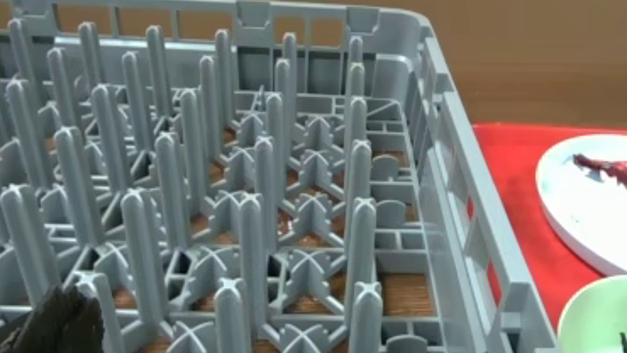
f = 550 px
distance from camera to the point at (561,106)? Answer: 54.0 cm.
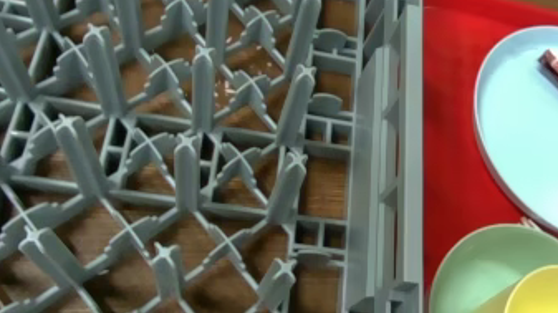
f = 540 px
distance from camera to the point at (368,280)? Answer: 27.8 cm.
